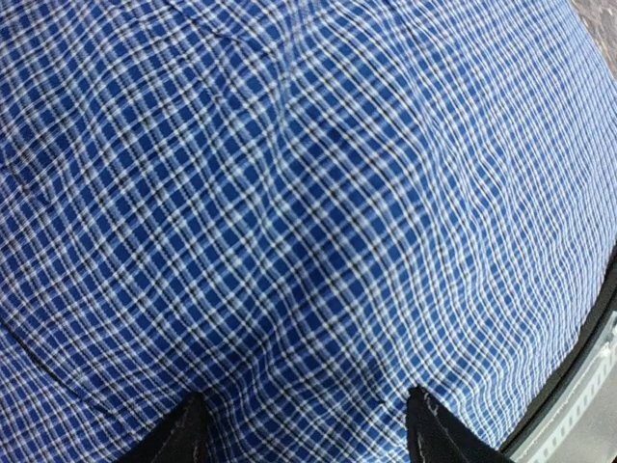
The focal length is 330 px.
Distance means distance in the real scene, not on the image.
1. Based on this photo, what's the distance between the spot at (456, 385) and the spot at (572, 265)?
Approximately 0.099 m.
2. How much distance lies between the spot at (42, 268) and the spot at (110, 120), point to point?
They're about 0.047 m apart.
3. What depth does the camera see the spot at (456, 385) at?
It's roughly 0.113 m from the lens.
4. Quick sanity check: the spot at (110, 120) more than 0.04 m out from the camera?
yes
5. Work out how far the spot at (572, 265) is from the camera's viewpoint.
Roughly 0.138 m.
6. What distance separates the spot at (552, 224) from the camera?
It's roughly 0.130 m from the lens.
